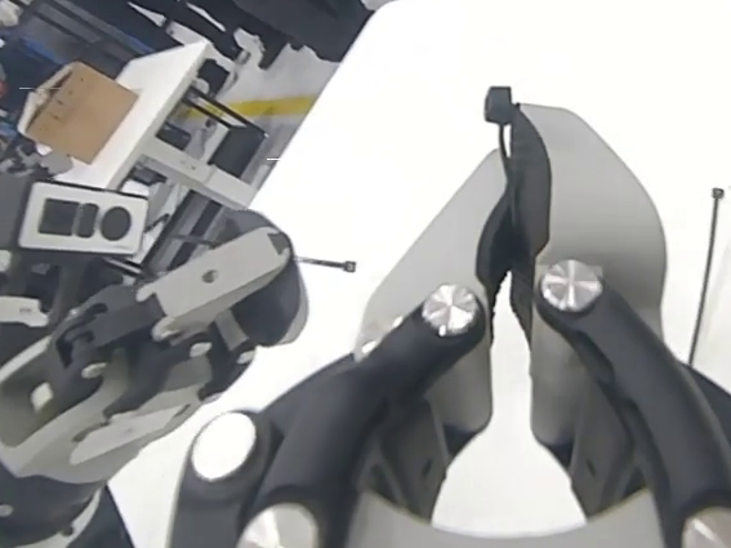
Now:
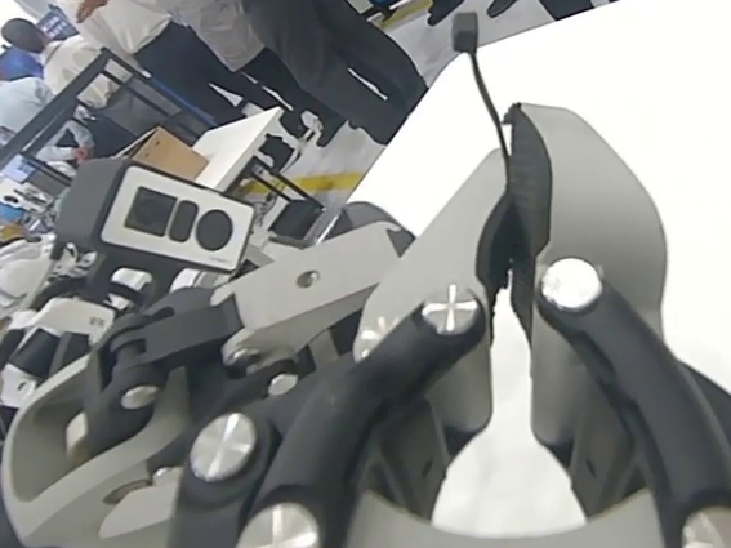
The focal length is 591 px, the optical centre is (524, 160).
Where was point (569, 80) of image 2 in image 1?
[484, 52]
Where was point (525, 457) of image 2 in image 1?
hidden
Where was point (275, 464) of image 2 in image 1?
on the gripper
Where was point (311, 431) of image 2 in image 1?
on the gripper
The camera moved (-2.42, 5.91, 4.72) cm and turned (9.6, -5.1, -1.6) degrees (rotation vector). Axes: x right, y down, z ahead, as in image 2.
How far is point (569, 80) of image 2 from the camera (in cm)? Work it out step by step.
Match in image 1: (484, 52)
Lens distortion: small
Corrected for the turn = (484, 52) rotated by (-9.6, 5.1, 1.6) degrees = (539, 152)
Shift in y = 152 - 80 = 72 px
Pixels from centre = 152 - 160 = -8 px
Depth = (focal length · move down - pixels from centre · move ahead) / shift = (591 · 5.91 - (-8) · 4.72) / 72 = (3492.81 - (-37.76)) / 72 = 3530.57 / 72 = 49.0 cm
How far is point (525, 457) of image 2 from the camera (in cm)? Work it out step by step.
Match in image 1: hidden, so can't triangulate
Estimated depth ≈ 28.1 cm
